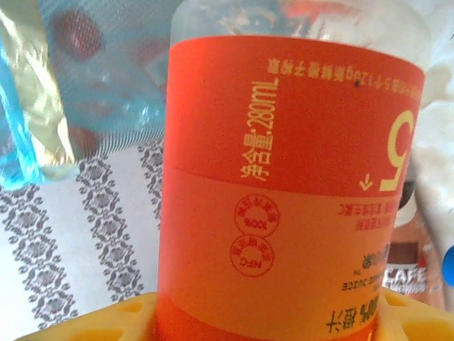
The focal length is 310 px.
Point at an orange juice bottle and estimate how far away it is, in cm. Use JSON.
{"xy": [294, 91], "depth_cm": 5.5}
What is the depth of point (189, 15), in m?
0.066
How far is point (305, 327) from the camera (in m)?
0.062
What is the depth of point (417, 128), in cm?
24.1
